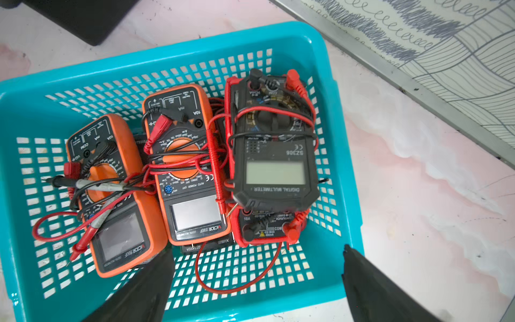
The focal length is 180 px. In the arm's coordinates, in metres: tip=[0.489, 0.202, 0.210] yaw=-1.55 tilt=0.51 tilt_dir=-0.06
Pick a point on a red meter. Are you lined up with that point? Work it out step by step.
Red meter: at (265, 231)
Going straight down, the gripper lands at: (252, 215)
Error right in the picture ≈ 0.013 m
Error up in the picture ≈ -0.015 m
Picture right, in the arm's axes = (cos(yaw), sin(yaw)) = (cos(-1.55), sin(-1.55)) = (0.021, -1.000)
Picture up, in the arm's axes = (-sin(yaw), cos(yaw)) = (1.000, 0.021)
Move = error right * picture right + error up * picture up = 0.013 * (0.021, -1.000) + (-0.015) * (1.000, 0.021) = (-0.015, -0.013) m
Target = tip + move = (0.489, 0.202) + (-0.015, -0.013) = (0.474, 0.189) m
Distance to move = sqrt((-0.015)^2 + (-0.013)^2) = 0.01985 m
Lined up (within 0.02 m)? 0.01985 < 0.02, so yes
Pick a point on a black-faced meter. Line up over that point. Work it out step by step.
Black-faced meter: at (273, 156)
Going straight down, the gripper lands at: (252, 215)
Error right in the picture ≈ 0.016 m
Error up in the picture ≈ 0.054 m
Picture right, in the arm's axes = (cos(yaw), sin(yaw)) = (cos(-1.55), sin(-1.55)) = (0.021, -1.000)
Picture up, in the arm's axes = (-sin(yaw), cos(yaw)) = (1.000, 0.021)
Move = error right * picture right + error up * picture up = 0.016 * (0.021, -1.000) + 0.054 * (1.000, 0.021) = (0.054, -0.015) m
Target = tip + move = (0.489, 0.202) + (0.054, -0.015) = (0.543, 0.187) m
Distance to move = sqrt(0.054^2 + (-0.015)^2) = 0.056 m
Lined up already (within 0.02 m)? 0.056 >= 0.02, so no
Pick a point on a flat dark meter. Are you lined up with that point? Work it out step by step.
Flat dark meter: at (206, 247)
Going straight down, the gripper lands at: (252, 215)
Error right in the picture ≈ -0.062 m
Error up in the picture ≈ -0.059 m
Picture right, in the arm's axes = (cos(yaw), sin(yaw)) = (cos(-1.55), sin(-1.55)) = (0.021, -1.000)
Picture up, in the arm's axes = (-sin(yaw), cos(yaw)) = (1.000, 0.021)
Move = error right * picture right + error up * picture up = -0.062 * (0.021, -1.000) + (-0.059) * (1.000, 0.021) = (-0.060, 0.061) m
Target = tip + move = (0.489, 0.202) + (-0.060, 0.061) = (0.429, 0.263) m
Distance to move = sqrt((-0.060)^2 + 0.061^2) = 0.086 m
Lined up (within 0.02 m)? 0.086 >= 0.02, so no
